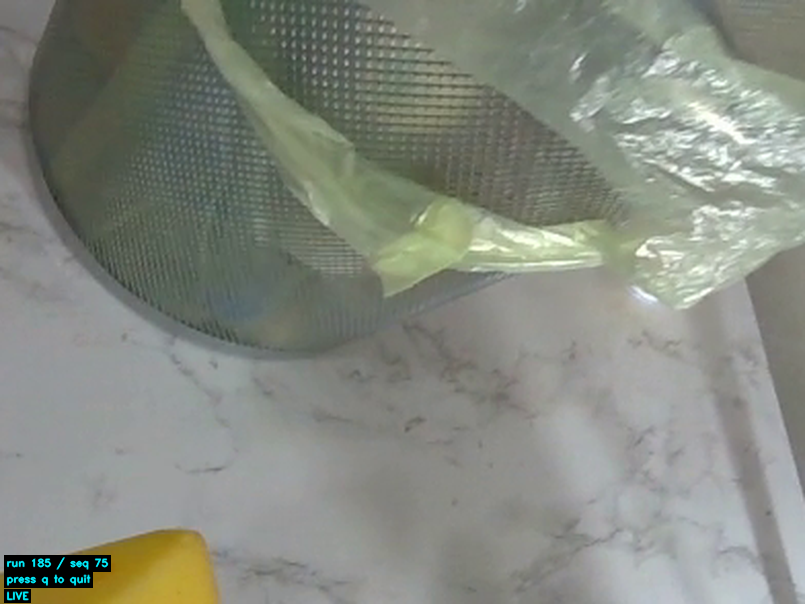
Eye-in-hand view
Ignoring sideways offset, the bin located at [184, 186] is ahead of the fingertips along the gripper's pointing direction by 205 mm.
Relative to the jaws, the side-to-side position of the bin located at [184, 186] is 121 mm to the left.
